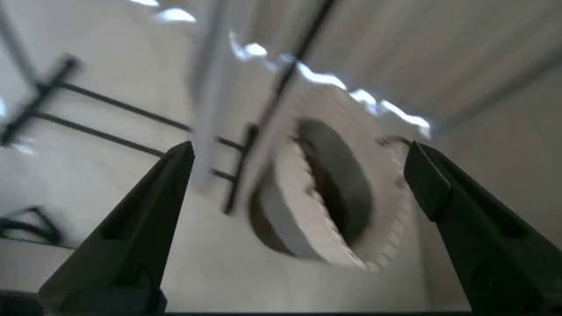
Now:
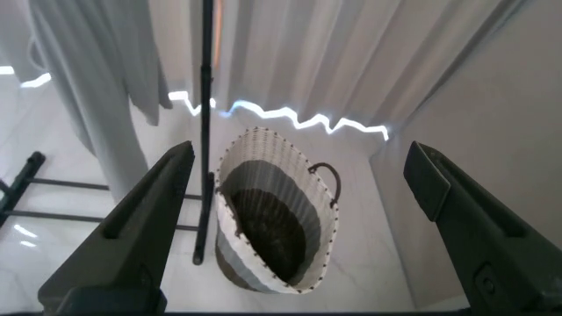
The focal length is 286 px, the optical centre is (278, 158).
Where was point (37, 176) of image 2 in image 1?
[68, 82]
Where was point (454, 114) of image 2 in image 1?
[521, 122]
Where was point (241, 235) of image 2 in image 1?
[314, 193]
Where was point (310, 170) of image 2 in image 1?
[380, 142]
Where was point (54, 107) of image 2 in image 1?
[94, 12]
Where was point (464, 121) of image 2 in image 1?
[531, 131]
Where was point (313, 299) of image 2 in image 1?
[334, 273]
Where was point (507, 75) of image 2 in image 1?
out of view
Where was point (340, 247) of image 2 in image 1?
hidden
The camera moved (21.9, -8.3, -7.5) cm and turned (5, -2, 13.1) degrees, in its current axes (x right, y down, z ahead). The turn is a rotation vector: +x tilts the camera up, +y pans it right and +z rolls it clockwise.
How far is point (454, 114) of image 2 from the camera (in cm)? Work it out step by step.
Match in image 1: (521, 122)
Lens distortion: small
Corrected for the turn = (521, 122) rotated by (-5, 2, -13.1) degrees = (523, 90)
Parallax in x = 523 − 454 = 69 px
Pixels from centre = 523 − 278 = 245 px
Depth = (focal length × move right − pixels from centre × move ahead) ÷ parallax = (286 × 21.9 − 245 × (-7.5)) ÷ 69 = (6263.4 − (-1837.5)) ÷ 69 = 8100.9 ÷ 69 = 117.4 cm
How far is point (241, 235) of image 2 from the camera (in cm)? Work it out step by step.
Match in image 1: (314, 193)
Lens distortion: small
Corrected for the turn = (314, 193) rotated by (-5, 2, -13.1) degrees = (335, 208)
Parallax in x = 335 − 241 = 94 px
Pixels from centre = 335 − 278 = 57 px
Depth = (focal length × move right − pixels from centre × move ahead) ÷ parallax = (286 × 21.9 − 57 × (-7.5)) ÷ 94 = (6263.4 − (-427.5)) ÷ 94 = 6690.9 ÷ 94 = 71.2 cm
